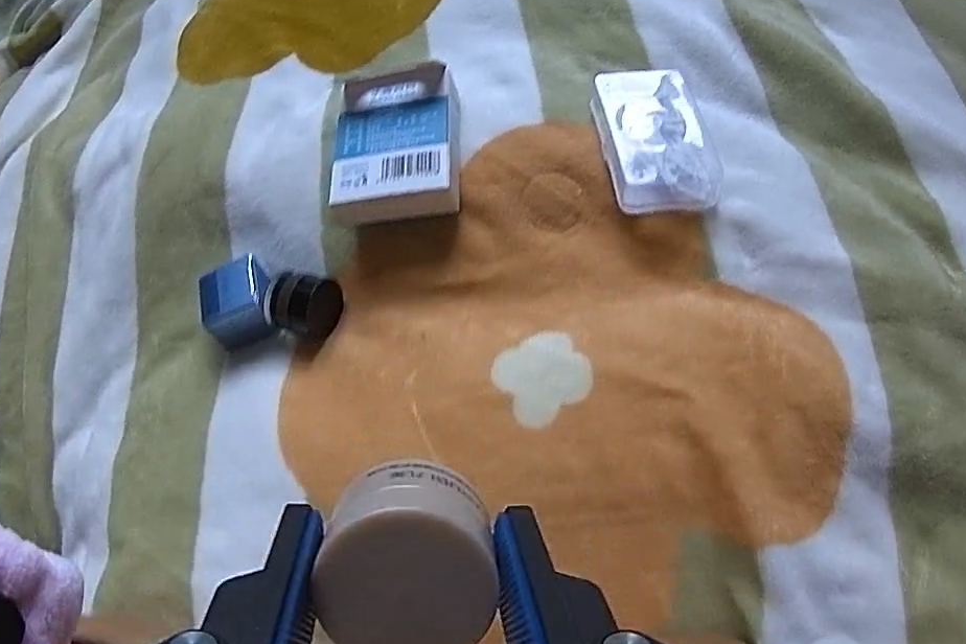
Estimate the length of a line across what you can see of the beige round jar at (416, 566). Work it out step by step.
Actual size ≈ 3.1 cm
Edge pixels: (315, 566), (496, 566)
Size in the image = 496 - 315 = 181 px
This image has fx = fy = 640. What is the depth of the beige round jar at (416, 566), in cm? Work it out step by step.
Distance from the camera = focal length * actual size / size in the image = 640 * 3.1 / 181 = 11.0 cm
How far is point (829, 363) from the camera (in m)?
0.233
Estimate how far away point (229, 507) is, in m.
0.322
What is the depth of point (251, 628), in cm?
8.4
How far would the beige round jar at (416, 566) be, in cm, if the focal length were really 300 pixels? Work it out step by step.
Distance from the camera = focal length * actual size / size in the image = 300 * 3.1 / 181 = 5.1 cm
